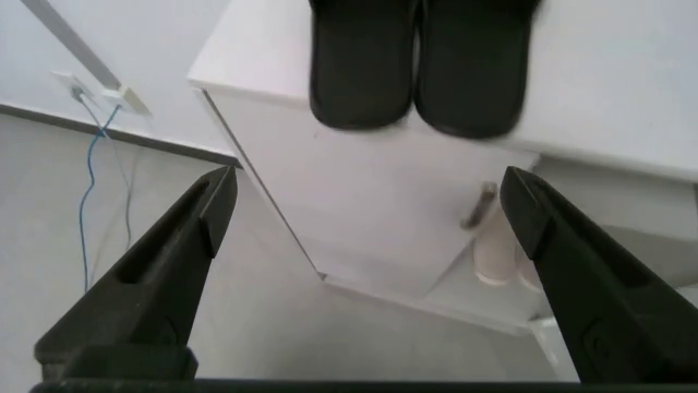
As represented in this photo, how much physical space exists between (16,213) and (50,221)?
12.4 centimetres

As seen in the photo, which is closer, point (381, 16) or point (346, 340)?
point (381, 16)

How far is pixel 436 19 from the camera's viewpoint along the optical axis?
0.228m

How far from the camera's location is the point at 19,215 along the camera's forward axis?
40.72 inches

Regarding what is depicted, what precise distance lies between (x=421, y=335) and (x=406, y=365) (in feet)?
0.235

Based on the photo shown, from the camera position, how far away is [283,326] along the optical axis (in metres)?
0.835

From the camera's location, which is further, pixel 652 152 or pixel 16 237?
pixel 16 237

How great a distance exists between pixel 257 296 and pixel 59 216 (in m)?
0.656

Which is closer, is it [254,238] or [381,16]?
[381,16]

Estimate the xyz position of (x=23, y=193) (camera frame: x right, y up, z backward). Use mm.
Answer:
(-973, 7, -1056)

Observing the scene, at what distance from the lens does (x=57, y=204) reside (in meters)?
1.031

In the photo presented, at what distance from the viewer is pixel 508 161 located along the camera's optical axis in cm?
25.6

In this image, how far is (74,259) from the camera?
964mm

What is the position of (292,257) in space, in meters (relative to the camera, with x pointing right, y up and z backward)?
(-0.139, -0.154, -0.897)

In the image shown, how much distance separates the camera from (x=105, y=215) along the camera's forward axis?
39.10 inches

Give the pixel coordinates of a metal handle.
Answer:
(480, 207)

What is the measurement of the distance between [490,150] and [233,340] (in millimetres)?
787

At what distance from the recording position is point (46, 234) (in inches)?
39.46
